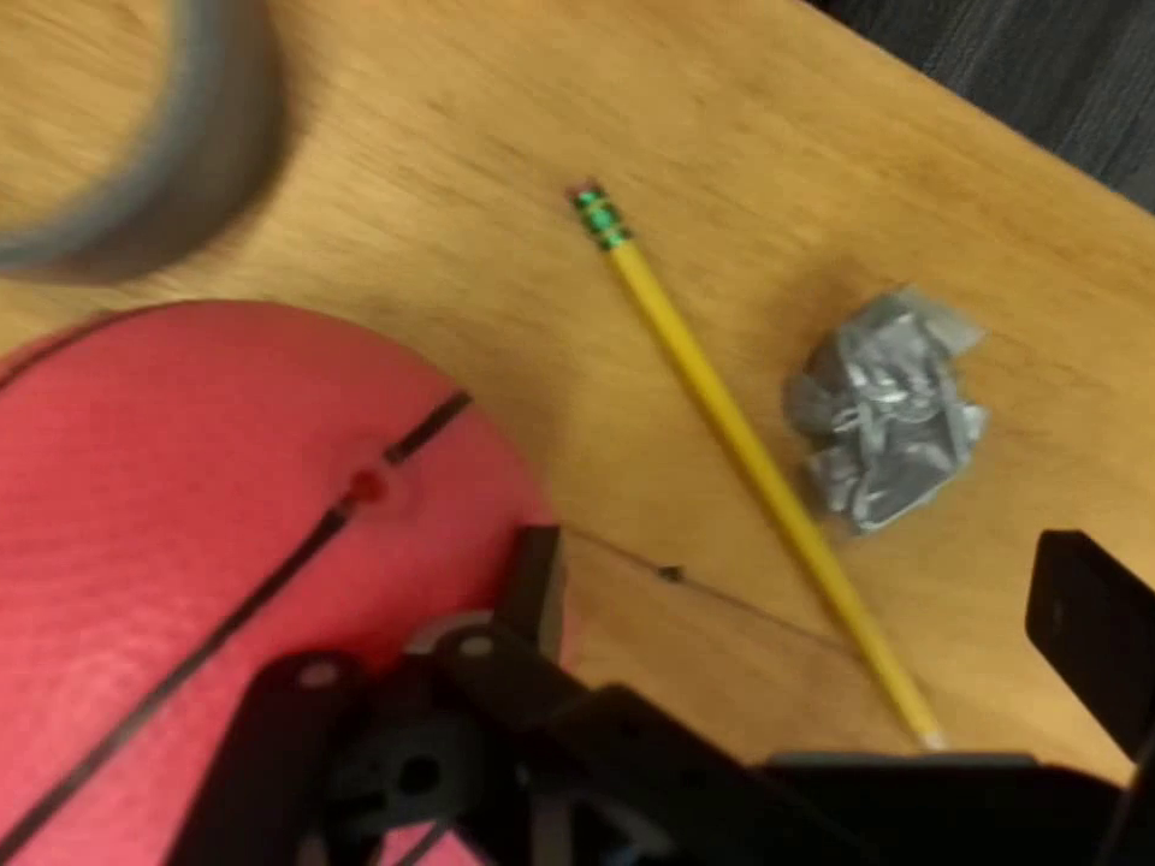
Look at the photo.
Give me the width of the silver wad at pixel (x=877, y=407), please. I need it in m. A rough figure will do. 0.05 m, roughly.
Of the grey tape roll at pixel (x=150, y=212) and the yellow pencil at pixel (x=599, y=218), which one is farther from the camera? The yellow pencil is the farther one.
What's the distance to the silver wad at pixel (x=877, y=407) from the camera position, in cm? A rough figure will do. Maybe 21 cm.
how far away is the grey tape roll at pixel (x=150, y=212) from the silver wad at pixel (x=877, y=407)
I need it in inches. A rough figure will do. Roughly 6 in.
